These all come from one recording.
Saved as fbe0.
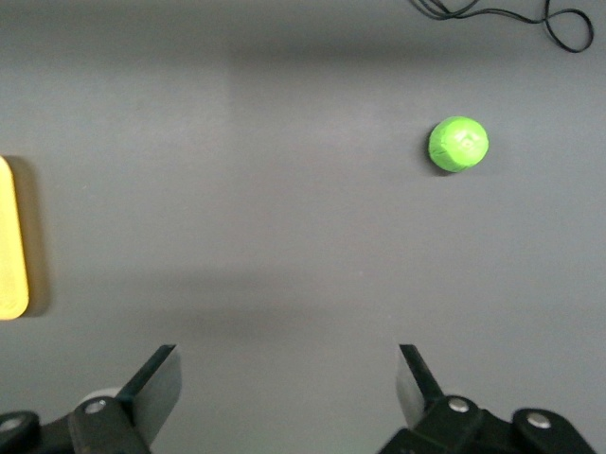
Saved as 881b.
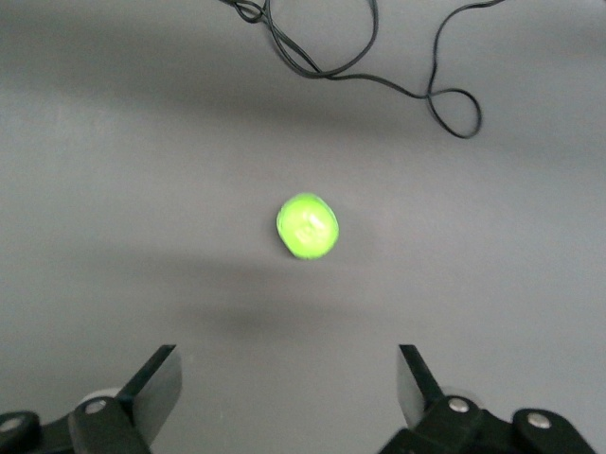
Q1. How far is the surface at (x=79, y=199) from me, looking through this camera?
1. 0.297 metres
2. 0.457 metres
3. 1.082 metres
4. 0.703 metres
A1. 2.

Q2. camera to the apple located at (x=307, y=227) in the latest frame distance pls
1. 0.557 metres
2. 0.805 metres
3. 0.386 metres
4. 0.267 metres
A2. 3.

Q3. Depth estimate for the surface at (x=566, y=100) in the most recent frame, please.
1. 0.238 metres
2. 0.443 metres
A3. 2.

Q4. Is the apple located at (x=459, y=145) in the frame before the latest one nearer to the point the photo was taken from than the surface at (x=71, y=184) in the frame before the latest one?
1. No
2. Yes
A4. 2.

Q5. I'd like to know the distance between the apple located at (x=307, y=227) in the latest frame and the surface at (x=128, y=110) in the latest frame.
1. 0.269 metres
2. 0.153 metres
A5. 1.

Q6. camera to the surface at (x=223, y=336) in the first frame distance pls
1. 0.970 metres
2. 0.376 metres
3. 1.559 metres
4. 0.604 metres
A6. 4.

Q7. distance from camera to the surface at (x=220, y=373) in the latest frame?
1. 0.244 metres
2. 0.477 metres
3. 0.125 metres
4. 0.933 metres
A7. 2.

